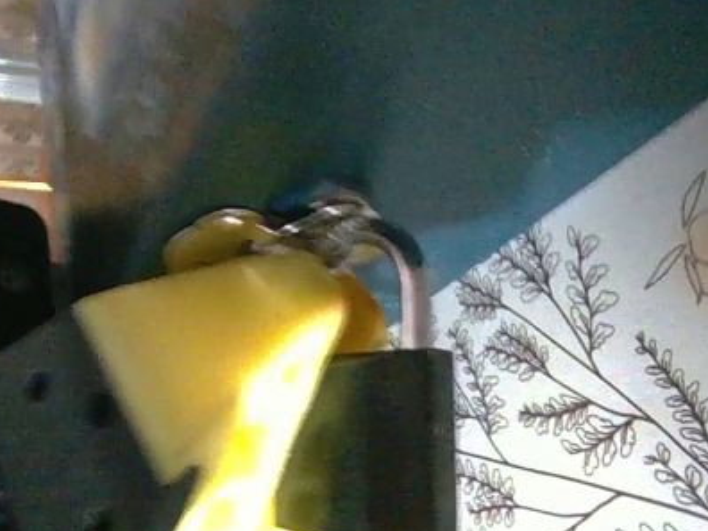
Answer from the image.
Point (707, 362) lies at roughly 10.9 cm from the camera.
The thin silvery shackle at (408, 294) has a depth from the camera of 10.5 cm.
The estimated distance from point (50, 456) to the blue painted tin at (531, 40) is 9.2 cm.
